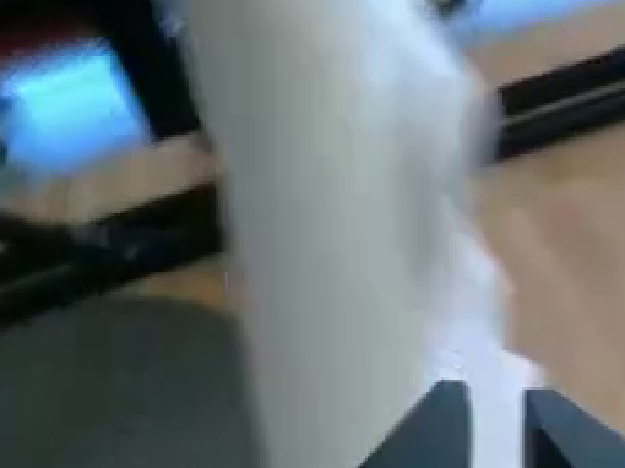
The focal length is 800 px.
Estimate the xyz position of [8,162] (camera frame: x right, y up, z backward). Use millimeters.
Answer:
(-837, 194, -2379)

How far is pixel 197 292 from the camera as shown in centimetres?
64.7

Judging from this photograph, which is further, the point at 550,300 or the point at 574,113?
the point at 574,113

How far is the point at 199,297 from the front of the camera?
0.64 meters

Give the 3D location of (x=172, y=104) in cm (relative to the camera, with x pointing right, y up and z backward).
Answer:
(-15.7, 14.9, -96.2)

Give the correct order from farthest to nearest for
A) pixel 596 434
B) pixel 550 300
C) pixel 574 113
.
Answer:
pixel 574 113 > pixel 550 300 > pixel 596 434

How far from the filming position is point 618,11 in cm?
76.8

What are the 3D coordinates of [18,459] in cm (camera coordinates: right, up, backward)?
(-20.0, -15.6, -57.1)

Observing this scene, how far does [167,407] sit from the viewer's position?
56.4cm

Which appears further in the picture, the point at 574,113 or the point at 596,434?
the point at 574,113

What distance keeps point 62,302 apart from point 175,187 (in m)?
0.14

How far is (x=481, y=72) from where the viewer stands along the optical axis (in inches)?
29.74

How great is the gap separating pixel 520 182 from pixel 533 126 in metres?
0.07

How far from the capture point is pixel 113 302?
0.67 metres

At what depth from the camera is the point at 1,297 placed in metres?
0.69

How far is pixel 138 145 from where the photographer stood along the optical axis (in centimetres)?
83.3

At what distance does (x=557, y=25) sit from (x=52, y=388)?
0.57 meters

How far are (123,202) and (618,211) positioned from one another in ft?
1.44

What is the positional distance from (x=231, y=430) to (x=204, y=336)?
0.09m

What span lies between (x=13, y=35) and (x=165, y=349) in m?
0.51

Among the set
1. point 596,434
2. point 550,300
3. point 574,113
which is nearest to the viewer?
point 596,434

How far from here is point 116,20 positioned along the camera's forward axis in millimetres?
912
